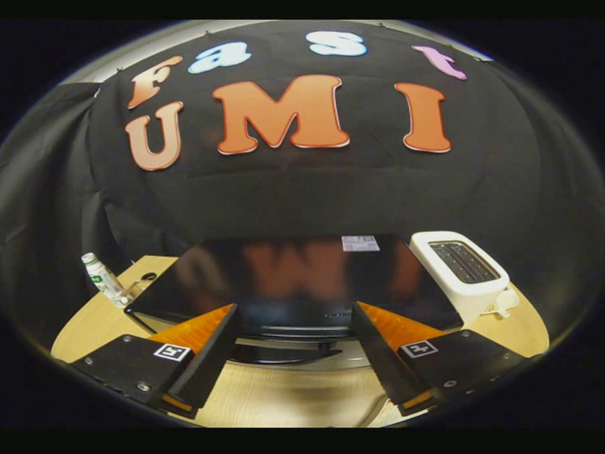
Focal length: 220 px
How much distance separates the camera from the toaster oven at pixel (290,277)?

approx. 242mm

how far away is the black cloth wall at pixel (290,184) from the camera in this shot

approx. 587mm

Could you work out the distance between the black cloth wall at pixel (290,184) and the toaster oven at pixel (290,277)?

approx. 399mm

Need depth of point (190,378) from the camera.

approx. 55mm

